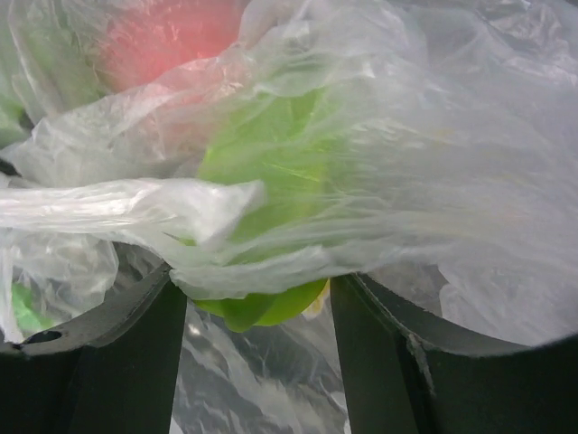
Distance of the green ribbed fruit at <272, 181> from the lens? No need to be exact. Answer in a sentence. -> In camera coordinates, the green ribbed fruit at <272, 181> has a depth of 13 centimetres.
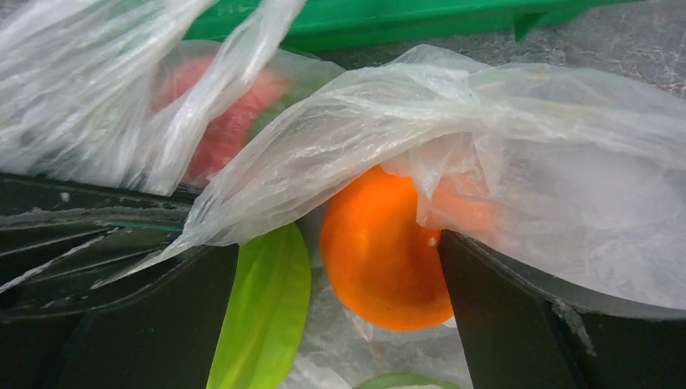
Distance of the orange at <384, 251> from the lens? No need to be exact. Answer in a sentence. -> In camera coordinates, the orange at <384, 251> has a depth of 14 centimetres.
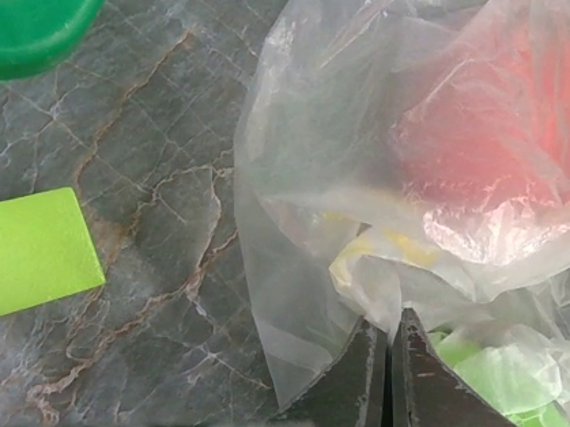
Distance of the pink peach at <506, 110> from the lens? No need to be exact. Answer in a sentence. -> In camera coordinates, the pink peach at <506, 110> has a depth of 18 centimetres.
